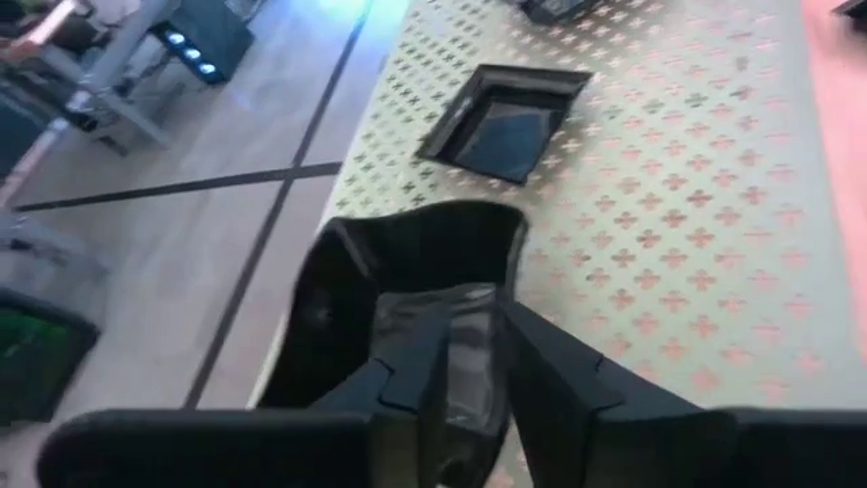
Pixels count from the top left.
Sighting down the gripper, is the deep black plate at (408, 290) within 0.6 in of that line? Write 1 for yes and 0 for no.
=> 0
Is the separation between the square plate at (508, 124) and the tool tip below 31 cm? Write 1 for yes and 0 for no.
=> 1
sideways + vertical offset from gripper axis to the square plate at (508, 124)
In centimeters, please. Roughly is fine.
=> Move the gripper 2 cm to the right and 4 cm up.
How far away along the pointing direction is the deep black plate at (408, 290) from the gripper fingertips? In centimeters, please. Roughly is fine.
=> 7 cm along the approach axis.
